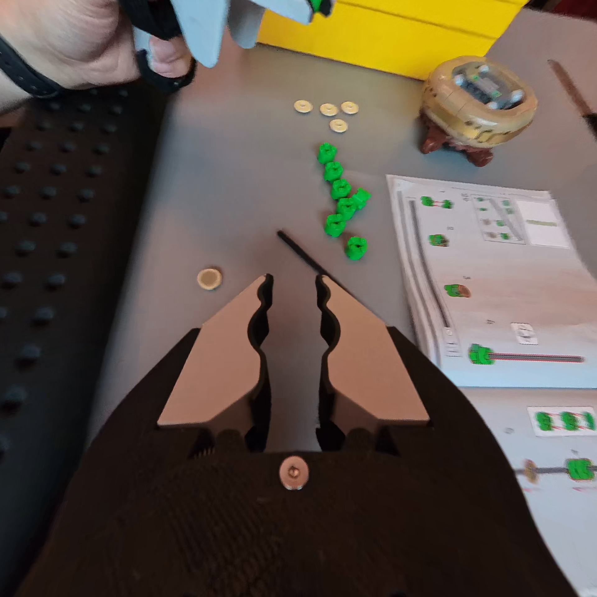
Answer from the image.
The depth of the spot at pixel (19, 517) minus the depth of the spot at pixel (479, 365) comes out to -5.8 centimeters.
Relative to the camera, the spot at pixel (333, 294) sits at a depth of 11.3 centimeters.
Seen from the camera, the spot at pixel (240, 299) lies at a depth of 11.0 centimeters.
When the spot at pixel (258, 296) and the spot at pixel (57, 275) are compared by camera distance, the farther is the spot at pixel (57, 275).
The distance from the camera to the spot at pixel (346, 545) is 4.1 centimeters.
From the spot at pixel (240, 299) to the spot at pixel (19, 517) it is 13.9 centimeters.
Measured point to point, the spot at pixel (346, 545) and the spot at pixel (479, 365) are 17.3 centimeters apart.
